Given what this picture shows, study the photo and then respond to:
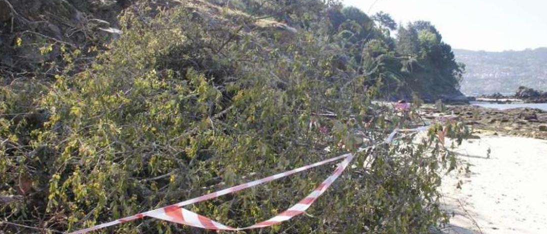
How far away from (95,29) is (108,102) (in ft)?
11.9

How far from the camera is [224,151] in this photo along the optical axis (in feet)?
13.1

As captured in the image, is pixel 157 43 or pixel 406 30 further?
pixel 406 30

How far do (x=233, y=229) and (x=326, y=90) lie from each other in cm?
199

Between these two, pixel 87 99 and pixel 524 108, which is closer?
pixel 87 99

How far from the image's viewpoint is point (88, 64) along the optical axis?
6.10 metres

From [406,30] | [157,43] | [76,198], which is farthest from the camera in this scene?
[406,30]

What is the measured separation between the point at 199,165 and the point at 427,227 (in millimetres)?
1779

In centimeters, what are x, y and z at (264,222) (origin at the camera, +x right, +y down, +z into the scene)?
(-6, 67, 345)

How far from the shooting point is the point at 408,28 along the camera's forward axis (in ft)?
249

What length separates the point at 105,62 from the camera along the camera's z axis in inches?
211

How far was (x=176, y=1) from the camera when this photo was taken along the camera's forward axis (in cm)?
1144

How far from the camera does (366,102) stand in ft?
15.7

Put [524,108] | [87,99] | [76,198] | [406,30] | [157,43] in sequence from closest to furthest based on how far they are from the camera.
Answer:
[76,198], [87,99], [157,43], [524,108], [406,30]

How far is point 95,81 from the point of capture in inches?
168

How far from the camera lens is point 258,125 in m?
4.40

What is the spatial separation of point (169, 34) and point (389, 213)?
2.99 meters

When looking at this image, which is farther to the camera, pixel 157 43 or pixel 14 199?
pixel 157 43

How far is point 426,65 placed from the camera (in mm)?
61881

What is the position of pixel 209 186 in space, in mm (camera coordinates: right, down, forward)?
(-475, 516, 4040)

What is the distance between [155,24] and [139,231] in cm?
322

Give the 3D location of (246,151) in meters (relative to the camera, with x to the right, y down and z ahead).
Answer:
(-0.19, 0.25, 3.90)

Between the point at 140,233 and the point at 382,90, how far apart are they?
319cm
